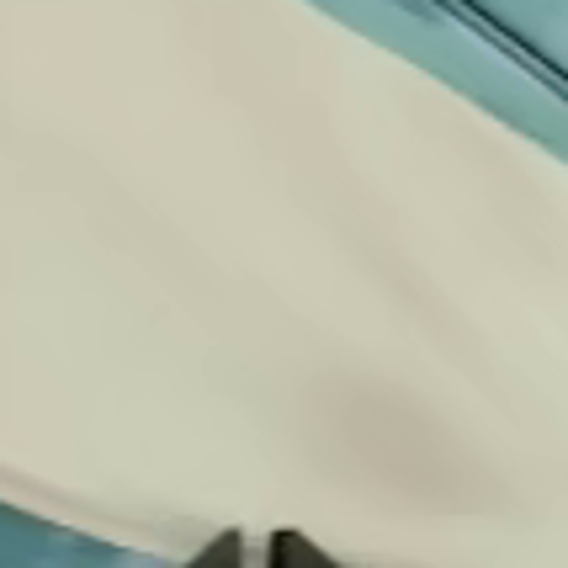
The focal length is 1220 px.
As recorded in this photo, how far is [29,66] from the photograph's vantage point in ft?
1.334

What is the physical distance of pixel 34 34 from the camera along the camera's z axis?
0.405 meters

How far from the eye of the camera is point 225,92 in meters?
0.419

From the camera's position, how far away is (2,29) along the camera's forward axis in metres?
0.402

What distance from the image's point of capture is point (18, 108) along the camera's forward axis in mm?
409

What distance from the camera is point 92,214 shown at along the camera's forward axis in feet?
1.384

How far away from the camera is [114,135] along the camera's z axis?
0.416m

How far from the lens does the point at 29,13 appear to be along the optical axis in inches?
15.86

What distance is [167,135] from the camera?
420 millimetres

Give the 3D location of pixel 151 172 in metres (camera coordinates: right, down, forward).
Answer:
(-0.046, -0.039, 0.422)
